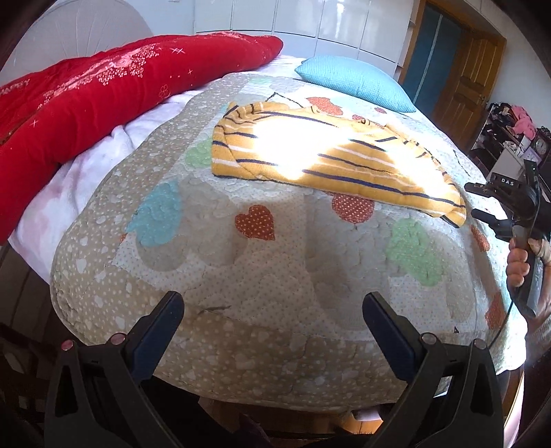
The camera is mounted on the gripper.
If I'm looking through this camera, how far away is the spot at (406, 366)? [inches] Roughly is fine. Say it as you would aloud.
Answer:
two inches
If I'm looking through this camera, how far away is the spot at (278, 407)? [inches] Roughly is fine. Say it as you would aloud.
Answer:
six inches
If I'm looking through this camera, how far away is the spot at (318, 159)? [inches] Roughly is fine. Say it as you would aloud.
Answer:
ten inches
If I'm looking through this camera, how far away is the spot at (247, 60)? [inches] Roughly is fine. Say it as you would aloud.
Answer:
twenty-four inches
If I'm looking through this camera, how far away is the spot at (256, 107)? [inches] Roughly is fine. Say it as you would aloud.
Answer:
thirteen inches
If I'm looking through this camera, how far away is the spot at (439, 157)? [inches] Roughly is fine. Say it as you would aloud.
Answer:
sixteen inches
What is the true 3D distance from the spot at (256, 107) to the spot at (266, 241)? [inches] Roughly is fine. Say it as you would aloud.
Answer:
eleven inches
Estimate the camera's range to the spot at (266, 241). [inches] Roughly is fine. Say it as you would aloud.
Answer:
eight inches
